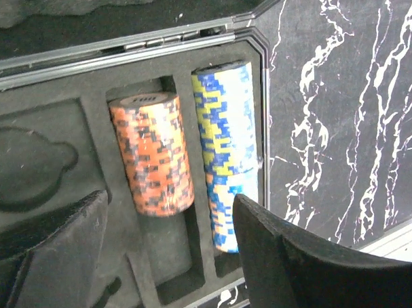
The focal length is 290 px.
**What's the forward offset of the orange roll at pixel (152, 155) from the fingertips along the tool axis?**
2.6cm

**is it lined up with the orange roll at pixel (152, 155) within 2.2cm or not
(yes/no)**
Yes

